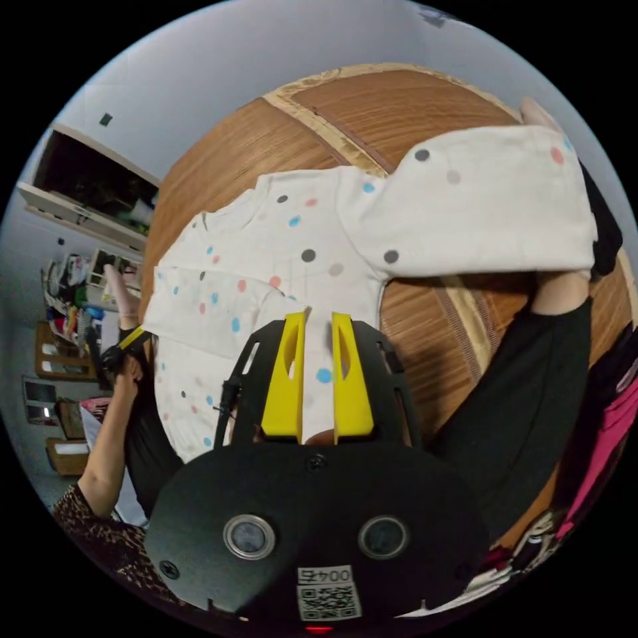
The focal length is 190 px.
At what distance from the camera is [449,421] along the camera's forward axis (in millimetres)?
182

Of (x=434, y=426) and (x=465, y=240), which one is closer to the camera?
(x=465, y=240)

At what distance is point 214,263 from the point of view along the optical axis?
34.0 centimetres

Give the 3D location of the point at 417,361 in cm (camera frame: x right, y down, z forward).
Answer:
(11.7, 4.5, 20.6)

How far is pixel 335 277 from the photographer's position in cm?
23.9

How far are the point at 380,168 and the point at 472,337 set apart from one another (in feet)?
0.998

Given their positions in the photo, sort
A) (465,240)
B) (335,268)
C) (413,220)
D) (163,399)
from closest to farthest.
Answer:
(465,240)
(413,220)
(335,268)
(163,399)

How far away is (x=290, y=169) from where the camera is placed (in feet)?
1.026

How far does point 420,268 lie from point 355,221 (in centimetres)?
12.0

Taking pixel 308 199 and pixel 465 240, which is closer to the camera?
pixel 465 240

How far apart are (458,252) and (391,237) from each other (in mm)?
79

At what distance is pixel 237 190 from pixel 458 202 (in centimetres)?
46.3

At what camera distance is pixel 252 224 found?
319 millimetres

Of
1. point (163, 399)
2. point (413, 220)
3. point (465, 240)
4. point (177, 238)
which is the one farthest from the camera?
point (177, 238)

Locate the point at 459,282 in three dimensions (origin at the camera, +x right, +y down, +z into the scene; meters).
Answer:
(0.177, -0.054, 0.195)

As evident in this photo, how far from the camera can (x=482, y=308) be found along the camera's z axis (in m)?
0.182

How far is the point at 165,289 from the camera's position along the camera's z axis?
391mm

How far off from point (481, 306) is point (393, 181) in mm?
194

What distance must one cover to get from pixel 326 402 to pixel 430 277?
0.689 feet

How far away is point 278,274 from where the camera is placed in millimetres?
280

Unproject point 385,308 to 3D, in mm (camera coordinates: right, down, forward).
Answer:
(82, -20, 225)

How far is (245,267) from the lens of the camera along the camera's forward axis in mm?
307
